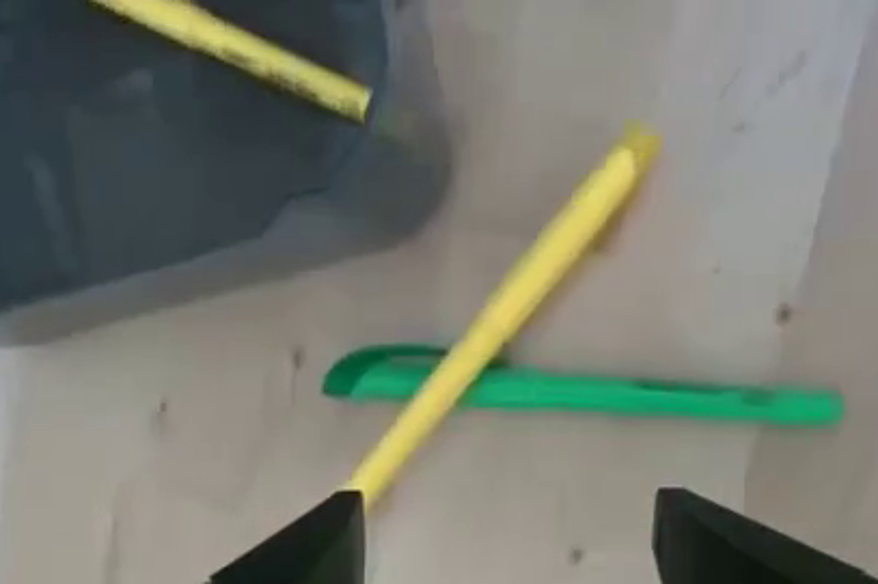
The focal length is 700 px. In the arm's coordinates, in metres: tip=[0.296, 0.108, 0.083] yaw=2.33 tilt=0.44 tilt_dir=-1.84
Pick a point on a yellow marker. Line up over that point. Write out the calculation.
Yellow marker: at (497, 322)
Where the gripper would land: (556, 466)
Gap right in the picture ≈ -0.015 m
Gap up in the picture ≈ 0.042 m
Picture right, in the arm's axes = (cos(yaw), sin(yaw)) = (cos(2.33), sin(2.33)) = (-0.688, 0.725)
Picture up, in the arm's axes = (-sin(yaw), cos(yaw)) = (-0.725, -0.688)
Move = gap right * picture right + gap up * picture up = -0.015 * (-0.688, 0.725) + 0.042 * (-0.725, -0.688) = (-0.020, -0.040) m
Target = tip + move = (0.296, 0.108) + (-0.020, -0.040) = (0.276, 0.068) m
Distance to move = sqrt((-0.020)^2 + (-0.040)^2) = 0.045 m
Lined up before the move (within 0.02 m)? 0.045 >= 0.02, so no
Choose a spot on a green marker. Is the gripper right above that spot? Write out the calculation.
Green marker: at (650, 395)
Where the gripper would land: (556, 466)
Gap right in the picture ≈ 0.026 m
Gap up in the picture ≈ 0.020 m
Picture right, in the arm's axes = (cos(yaw), sin(yaw)) = (cos(2.33), sin(2.33)) = (-0.688, 0.725)
Picture up, in the arm's axes = (-sin(yaw), cos(yaw)) = (-0.725, -0.688)
Move = gap right * picture right + gap up * picture up = 0.026 * (-0.688, 0.725) + 0.020 * (-0.725, -0.688) = (-0.032, 0.005) m
Target = tip + move = (0.296, 0.108) + (-0.032, 0.005) = (0.264, 0.113) m
Distance to move = sqrt((-0.032)^2 + 0.005^2) = 0.032 m
Lined up (within 0.02 m)? 0.032 >= 0.02, so no
